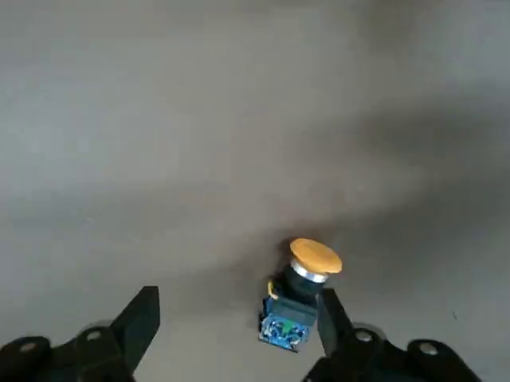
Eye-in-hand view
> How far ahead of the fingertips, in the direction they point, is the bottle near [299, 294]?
Roughly 5.4 cm.
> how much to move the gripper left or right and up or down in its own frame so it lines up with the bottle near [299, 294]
It's 3.7 cm right and 2.5 cm down in the gripper's frame.
